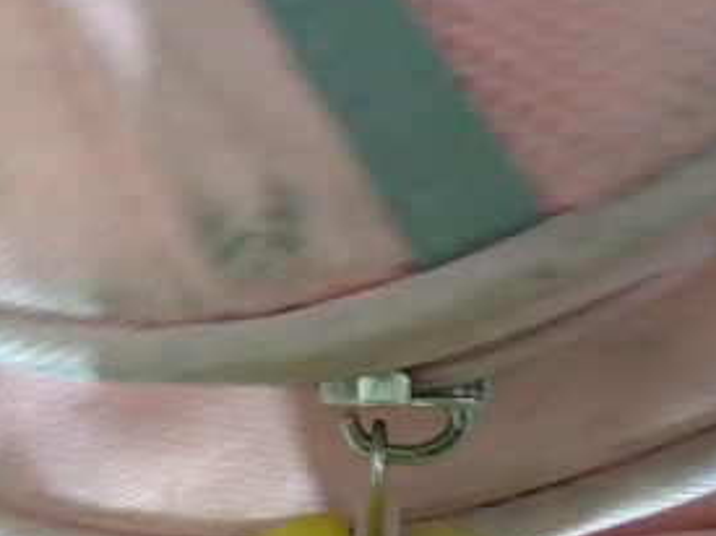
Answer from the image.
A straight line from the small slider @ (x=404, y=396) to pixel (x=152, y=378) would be 0.023 m long.
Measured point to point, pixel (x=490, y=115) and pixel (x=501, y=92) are 0.002 m apart.
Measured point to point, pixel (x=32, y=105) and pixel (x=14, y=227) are 0.011 m apart.
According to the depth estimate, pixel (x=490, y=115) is 0.081 m from the camera.
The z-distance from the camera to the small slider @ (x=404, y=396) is 0.093 m.
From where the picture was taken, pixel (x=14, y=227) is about 0.094 m away.
